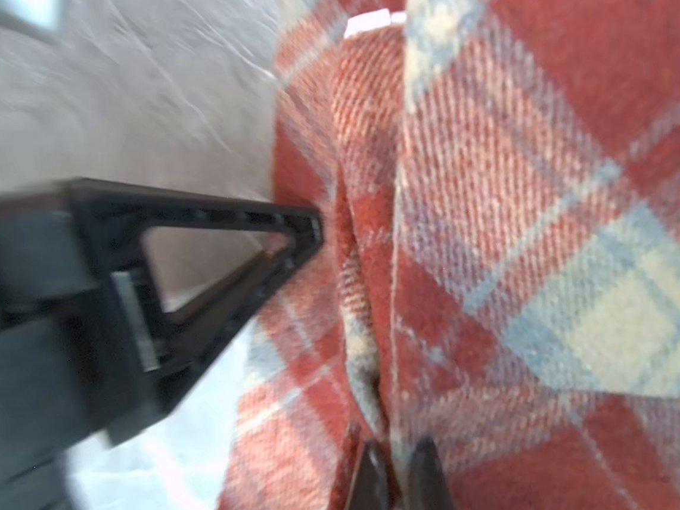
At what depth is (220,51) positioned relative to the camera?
0.192 meters

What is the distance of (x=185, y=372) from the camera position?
131 millimetres

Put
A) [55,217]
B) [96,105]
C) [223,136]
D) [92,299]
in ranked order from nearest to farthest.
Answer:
[55,217]
[92,299]
[223,136]
[96,105]

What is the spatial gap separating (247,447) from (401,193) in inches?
4.88

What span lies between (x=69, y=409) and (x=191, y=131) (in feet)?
0.424

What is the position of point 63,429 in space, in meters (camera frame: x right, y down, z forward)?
(-0.057, 0.034, 0.097)

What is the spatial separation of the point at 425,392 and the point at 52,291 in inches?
3.20

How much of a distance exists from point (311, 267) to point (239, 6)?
0.394 feet

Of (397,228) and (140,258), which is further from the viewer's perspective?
(140,258)

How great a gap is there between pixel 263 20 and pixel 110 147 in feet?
0.307

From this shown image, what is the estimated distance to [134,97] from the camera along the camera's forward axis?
8.11 inches

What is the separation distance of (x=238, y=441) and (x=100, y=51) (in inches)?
7.29

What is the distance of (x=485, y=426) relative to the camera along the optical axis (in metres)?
0.098

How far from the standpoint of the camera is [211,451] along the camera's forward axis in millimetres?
191

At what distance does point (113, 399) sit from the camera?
0.118 metres

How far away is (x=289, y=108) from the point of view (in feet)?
0.512

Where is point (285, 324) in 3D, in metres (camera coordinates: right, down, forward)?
(-0.020, 0.025, 0.165)

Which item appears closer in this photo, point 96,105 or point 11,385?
point 11,385

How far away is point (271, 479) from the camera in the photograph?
6.51 inches

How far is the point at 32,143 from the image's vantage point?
0.738 feet

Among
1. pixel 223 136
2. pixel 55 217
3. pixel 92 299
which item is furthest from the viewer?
pixel 223 136

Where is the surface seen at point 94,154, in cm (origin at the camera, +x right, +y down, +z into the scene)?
(-11.6, -4.7, 21.3)

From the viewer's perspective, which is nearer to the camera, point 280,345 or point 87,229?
point 87,229
